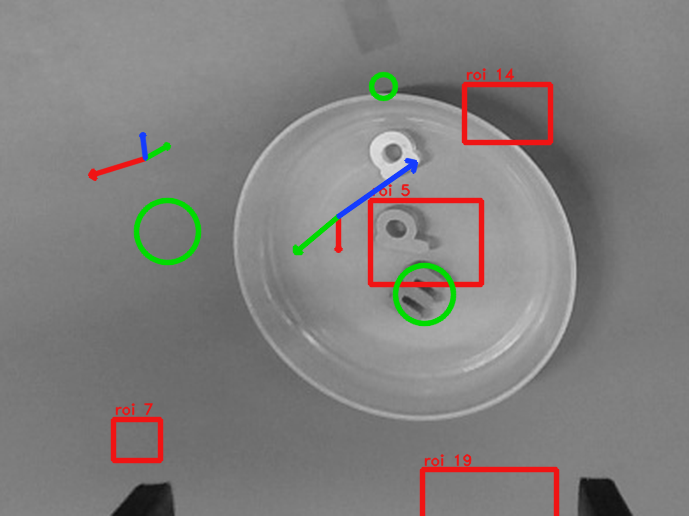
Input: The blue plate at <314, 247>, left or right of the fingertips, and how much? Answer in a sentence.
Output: Measured left/right from the fingertips, the blue plate at <314, 247> sits 5.5 cm to the left.
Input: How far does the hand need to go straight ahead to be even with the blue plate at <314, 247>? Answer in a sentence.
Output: The forward distance from the fingertips along the tool axis to the blue plate at <314, 247> is 24.6 cm.
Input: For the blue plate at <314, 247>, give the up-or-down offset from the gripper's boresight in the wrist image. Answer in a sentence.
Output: In the gripper frame, the vertical correction needed to align with the blue plate at <314, 247> is 3.3 cm up.
